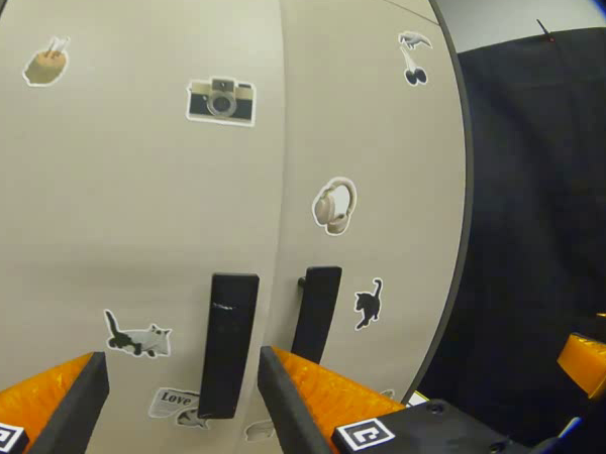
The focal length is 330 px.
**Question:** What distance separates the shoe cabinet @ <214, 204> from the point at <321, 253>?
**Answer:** about 11 centimeters

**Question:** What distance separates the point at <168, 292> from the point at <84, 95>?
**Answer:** about 18 centimeters

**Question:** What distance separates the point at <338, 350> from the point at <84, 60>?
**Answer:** about 38 centimeters

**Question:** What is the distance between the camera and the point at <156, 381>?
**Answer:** about 23 centimeters

